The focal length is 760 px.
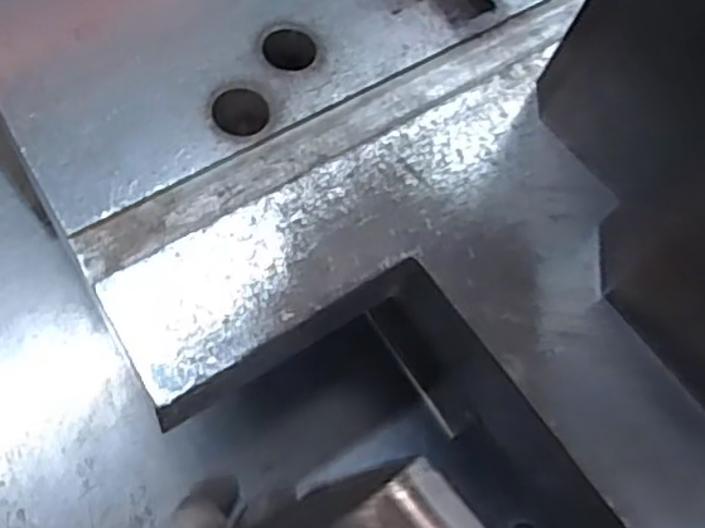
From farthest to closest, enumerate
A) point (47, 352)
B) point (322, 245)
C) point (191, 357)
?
1. point (47, 352)
2. point (322, 245)
3. point (191, 357)

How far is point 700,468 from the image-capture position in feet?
1.291

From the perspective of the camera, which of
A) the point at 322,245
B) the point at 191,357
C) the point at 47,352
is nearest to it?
the point at 191,357

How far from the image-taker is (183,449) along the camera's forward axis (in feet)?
1.608

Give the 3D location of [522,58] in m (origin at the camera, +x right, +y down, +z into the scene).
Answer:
(0.105, -0.131, 0.481)

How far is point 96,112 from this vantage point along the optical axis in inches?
16.12

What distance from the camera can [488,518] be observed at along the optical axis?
0.522m

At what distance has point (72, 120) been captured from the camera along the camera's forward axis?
0.405 metres

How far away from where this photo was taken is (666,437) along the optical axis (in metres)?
0.396

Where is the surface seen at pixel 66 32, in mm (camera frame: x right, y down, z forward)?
(-174, -141, 429)

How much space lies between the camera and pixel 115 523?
470 millimetres

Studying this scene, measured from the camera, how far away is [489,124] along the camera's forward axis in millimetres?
452

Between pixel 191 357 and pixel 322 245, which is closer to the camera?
pixel 191 357

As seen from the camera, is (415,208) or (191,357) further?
(415,208)

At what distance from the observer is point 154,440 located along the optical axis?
49.0 cm

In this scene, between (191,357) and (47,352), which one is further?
(47,352)

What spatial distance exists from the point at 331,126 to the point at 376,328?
0.160 m

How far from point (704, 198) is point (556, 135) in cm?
12.9

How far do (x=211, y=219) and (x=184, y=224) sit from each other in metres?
0.014

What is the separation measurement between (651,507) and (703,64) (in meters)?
0.194

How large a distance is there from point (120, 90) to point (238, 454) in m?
0.237

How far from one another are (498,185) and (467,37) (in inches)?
4.39

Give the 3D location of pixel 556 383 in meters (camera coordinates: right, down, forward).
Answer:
(0.093, 0.052, 0.393)
